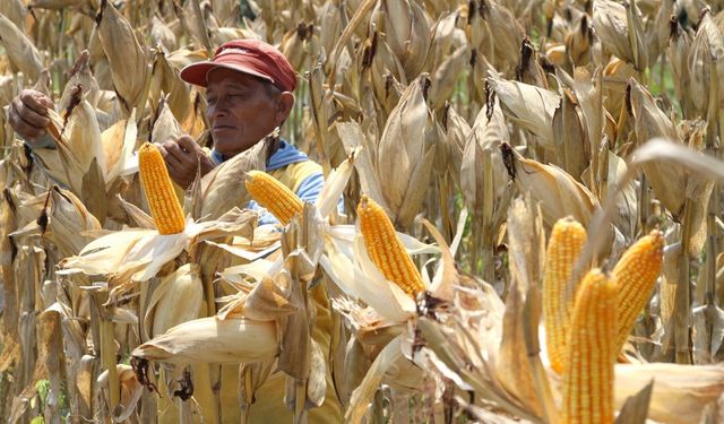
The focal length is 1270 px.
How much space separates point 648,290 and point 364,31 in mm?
3091

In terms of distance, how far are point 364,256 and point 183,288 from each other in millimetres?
504

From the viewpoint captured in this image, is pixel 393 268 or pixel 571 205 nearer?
pixel 393 268

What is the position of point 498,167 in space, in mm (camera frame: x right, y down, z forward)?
(298, -97, 2773)

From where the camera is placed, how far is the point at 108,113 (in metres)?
3.60

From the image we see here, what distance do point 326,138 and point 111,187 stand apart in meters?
0.49

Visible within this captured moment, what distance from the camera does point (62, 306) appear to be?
10.1ft

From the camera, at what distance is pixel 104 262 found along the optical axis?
2.42 m

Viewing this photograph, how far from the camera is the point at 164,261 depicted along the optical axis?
2.33 m

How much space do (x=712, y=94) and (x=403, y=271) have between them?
1.46 meters

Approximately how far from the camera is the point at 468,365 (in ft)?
5.12

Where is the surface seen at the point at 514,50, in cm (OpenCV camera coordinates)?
(51, -54, 421)

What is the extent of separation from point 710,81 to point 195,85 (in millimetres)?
1505

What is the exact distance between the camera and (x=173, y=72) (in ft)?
12.6

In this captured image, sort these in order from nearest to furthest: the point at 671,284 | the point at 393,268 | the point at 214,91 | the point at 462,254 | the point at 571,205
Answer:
the point at 393,268, the point at 571,205, the point at 671,284, the point at 214,91, the point at 462,254

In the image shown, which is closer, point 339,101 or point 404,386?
point 404,386

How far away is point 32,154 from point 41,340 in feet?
1.98

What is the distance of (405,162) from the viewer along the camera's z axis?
2.53 metres

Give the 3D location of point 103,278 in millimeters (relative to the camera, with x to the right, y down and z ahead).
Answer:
(-549, 142, 2689)

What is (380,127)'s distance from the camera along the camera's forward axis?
3.52 meters

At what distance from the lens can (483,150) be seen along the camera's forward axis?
2777 millimetres

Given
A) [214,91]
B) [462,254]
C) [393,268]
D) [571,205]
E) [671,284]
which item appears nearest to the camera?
[393,268]

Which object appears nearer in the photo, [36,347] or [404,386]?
[404,386]
